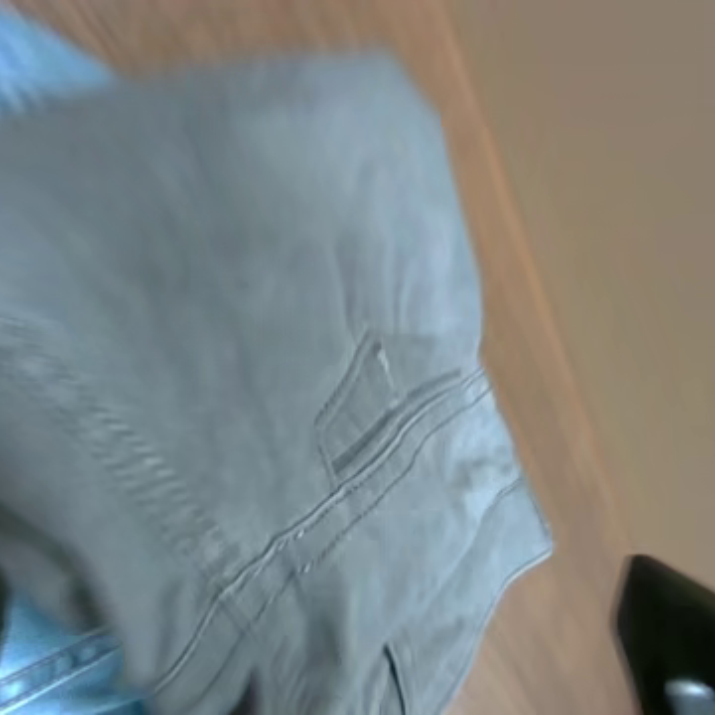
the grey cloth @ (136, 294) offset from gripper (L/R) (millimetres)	69 to the left
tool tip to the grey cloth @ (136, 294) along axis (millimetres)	165
